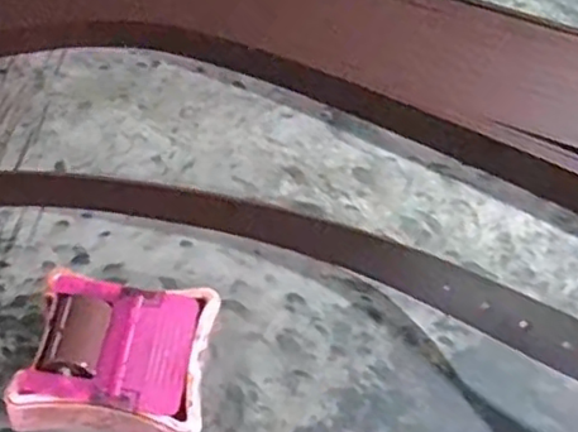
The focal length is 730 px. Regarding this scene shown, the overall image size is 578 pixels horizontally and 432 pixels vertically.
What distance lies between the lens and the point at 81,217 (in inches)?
21.66

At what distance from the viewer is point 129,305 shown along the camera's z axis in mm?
466

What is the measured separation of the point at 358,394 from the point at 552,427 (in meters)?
0.116

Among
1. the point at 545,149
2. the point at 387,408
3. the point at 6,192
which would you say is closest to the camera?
the point at 387,408

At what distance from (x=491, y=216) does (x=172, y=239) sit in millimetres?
241

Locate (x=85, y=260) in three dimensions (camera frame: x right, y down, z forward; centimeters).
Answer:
(-15.0, 3.3, 52.3)

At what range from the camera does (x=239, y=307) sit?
20.24 inches

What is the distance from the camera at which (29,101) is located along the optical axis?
0.625 m

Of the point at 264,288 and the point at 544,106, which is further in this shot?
the point at 544,106

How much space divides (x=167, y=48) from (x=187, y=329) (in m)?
0.319

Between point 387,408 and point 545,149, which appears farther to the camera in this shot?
point 545,149

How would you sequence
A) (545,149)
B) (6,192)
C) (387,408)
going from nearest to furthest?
(387,408), (6,192), (545,149)

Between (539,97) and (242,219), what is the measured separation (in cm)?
27.2

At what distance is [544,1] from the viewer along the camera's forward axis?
2.543 feet

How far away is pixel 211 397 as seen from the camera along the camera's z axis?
18.34 inches

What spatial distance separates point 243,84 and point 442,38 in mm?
175

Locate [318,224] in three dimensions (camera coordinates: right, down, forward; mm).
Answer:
(19, 6, 549)

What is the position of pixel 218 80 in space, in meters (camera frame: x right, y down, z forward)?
(-0.066, -0.125, 0.673)

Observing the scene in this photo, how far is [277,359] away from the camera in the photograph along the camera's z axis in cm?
49.2

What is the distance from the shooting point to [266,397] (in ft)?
1.556

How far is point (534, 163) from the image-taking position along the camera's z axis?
24.72 inches

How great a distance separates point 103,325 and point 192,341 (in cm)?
5.8

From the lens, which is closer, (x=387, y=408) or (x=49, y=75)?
(x=387, y=408)
